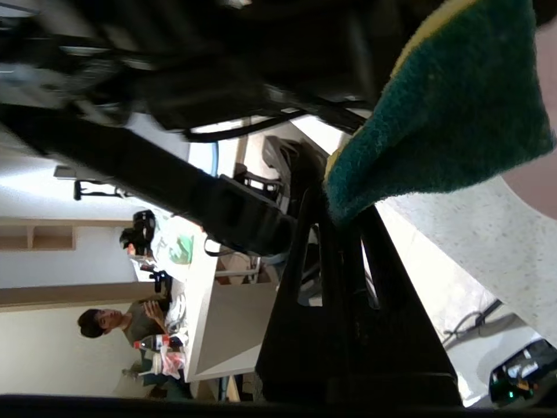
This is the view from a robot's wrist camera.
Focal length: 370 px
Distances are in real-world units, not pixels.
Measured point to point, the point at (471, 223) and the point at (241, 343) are 68 inches apart.
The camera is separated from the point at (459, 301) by 45 inches.
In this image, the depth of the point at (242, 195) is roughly 20 inches.
